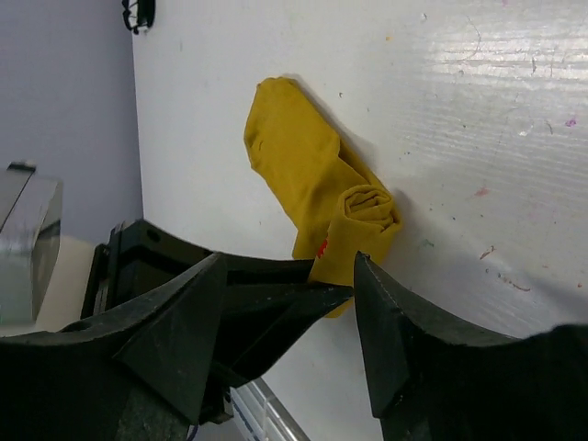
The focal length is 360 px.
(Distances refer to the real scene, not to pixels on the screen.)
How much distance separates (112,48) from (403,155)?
0.604 meters

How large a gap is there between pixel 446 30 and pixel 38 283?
0.647 ft

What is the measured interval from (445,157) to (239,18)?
0.745 feet

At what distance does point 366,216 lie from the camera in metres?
0.187

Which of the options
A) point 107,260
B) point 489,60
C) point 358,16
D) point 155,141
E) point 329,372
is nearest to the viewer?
point 489,60

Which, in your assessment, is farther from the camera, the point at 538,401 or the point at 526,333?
the point at 526,333

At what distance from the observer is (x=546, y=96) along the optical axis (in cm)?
13.4

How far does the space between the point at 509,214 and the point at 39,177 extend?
0.186 m

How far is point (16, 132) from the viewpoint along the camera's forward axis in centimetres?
56.9

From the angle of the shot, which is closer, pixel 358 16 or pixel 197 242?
pixel 358 16

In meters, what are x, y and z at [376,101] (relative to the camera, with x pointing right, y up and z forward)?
(0.041, 0.065, 0.199)

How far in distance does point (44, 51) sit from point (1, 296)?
59.5 cm

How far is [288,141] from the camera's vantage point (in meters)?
0.255

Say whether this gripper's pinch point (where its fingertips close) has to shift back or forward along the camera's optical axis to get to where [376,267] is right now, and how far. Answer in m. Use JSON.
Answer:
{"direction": "back", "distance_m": 0.024}

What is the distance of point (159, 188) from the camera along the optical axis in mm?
574

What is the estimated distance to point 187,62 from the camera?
0.408m

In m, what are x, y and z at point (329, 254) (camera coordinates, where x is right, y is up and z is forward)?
(0.015, -0.019, 0.191)

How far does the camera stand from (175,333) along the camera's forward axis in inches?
3.63

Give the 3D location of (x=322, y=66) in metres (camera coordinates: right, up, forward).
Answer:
(0.013, 0.097, 0.230)

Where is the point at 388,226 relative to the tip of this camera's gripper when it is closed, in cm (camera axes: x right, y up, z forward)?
(5.1, 1.4, 3.9)

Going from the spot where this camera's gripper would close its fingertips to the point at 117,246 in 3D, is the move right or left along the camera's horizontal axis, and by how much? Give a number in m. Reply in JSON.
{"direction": "left", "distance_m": 0.083}

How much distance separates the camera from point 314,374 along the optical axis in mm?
288

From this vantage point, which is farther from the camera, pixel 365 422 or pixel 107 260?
pixel 365 422

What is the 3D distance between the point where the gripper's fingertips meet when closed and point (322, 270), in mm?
53

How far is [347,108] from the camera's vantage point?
0.217m

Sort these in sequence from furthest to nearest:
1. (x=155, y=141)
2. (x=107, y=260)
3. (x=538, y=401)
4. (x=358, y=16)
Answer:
(x=155, y=141) → (x=358, y=16) → (x=107, y=260) → (x=538, y=401)

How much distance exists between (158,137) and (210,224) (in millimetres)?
203
